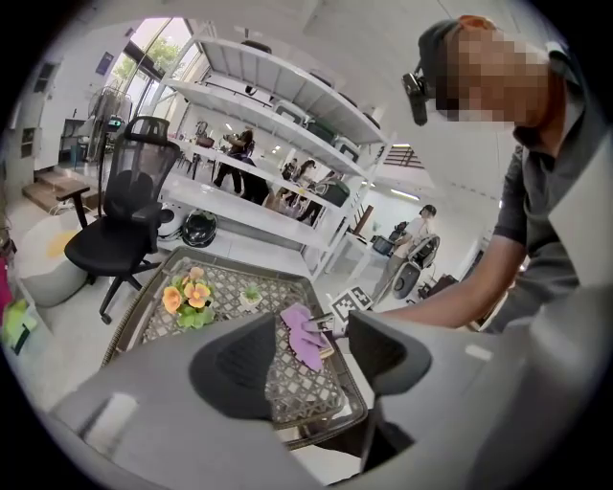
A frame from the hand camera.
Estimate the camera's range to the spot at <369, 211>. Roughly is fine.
452 cm.
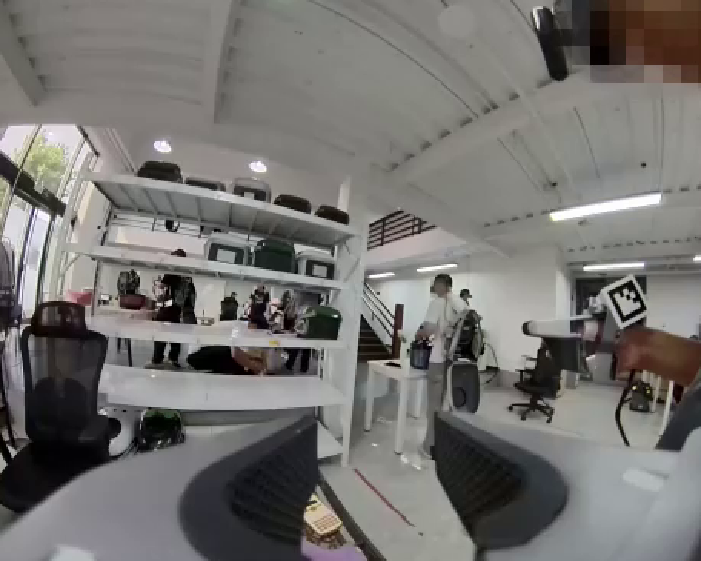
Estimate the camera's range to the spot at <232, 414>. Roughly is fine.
172 cm.
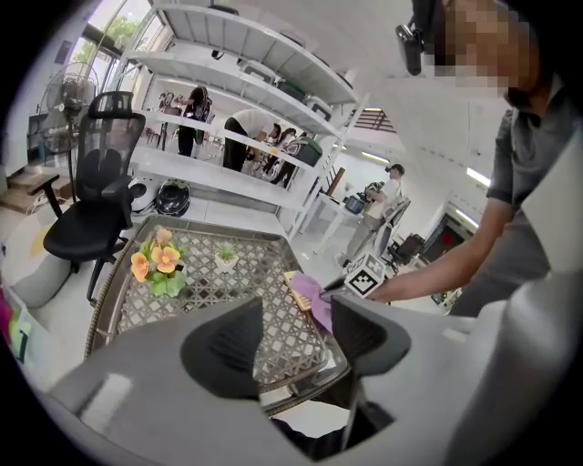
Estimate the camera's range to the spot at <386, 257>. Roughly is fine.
324 cm.
